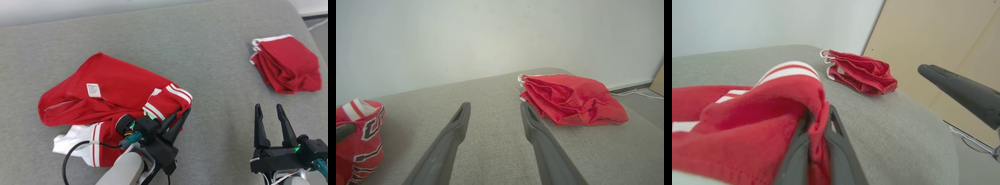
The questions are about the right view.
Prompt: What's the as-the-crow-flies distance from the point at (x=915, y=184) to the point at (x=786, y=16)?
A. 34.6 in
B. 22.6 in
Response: B

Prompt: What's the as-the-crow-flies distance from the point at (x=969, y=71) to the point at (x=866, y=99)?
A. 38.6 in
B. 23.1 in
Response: A

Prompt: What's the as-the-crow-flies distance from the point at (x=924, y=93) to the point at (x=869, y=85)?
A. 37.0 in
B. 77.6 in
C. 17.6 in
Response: A

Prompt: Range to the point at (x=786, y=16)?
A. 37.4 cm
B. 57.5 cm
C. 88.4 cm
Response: B

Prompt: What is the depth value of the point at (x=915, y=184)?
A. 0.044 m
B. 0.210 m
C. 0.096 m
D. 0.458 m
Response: B

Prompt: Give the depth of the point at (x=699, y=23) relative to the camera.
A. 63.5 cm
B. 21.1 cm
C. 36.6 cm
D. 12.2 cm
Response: C

